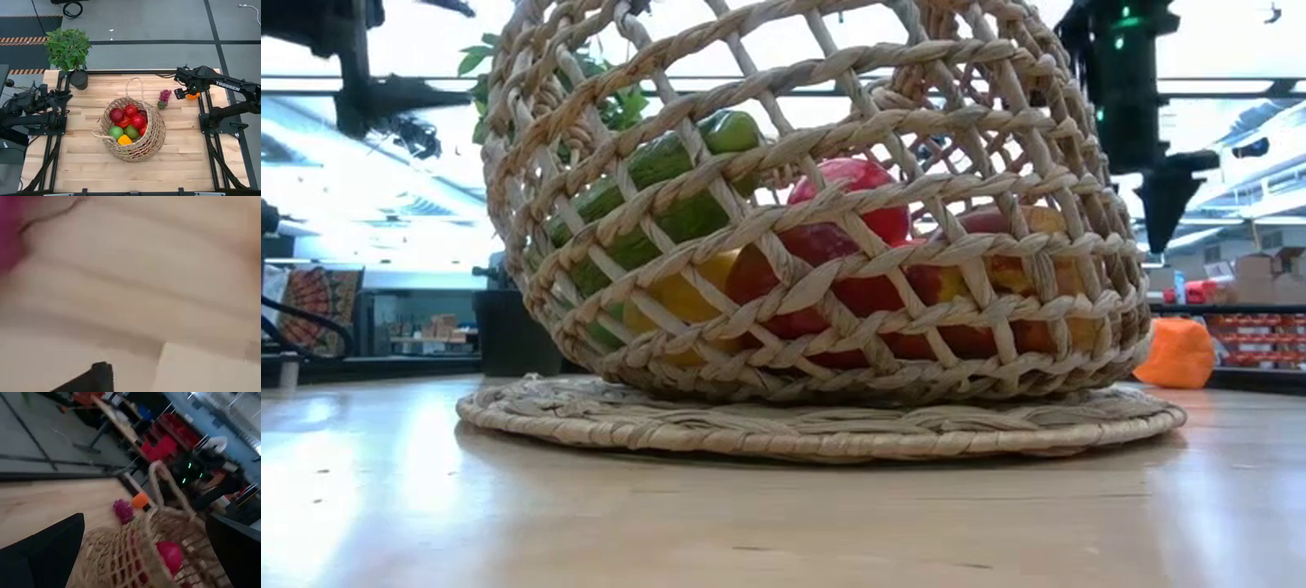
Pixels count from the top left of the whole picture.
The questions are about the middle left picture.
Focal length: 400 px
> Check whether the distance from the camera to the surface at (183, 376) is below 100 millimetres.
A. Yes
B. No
B
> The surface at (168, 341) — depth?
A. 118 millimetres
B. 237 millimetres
B
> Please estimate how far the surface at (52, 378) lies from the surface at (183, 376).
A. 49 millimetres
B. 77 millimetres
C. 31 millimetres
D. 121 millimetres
B
